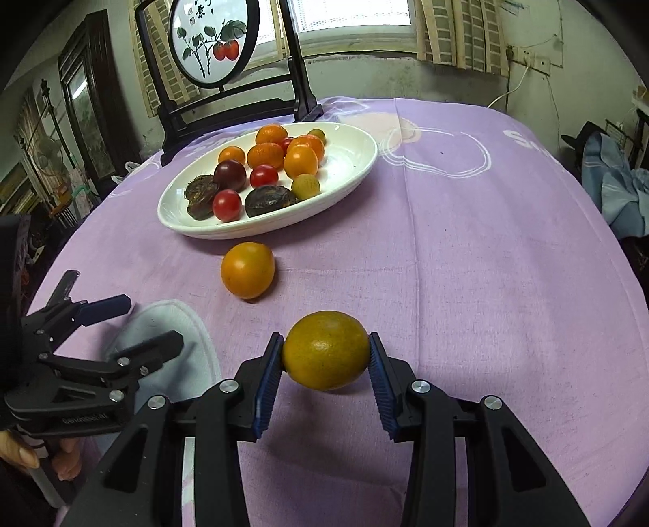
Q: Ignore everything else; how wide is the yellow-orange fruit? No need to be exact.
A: Just about 0.04 metres.
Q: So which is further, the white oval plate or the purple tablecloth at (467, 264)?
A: The white oval plate lies farther out.
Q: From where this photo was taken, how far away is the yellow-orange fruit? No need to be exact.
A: Roughly 0.10 metres from the viewpoint.
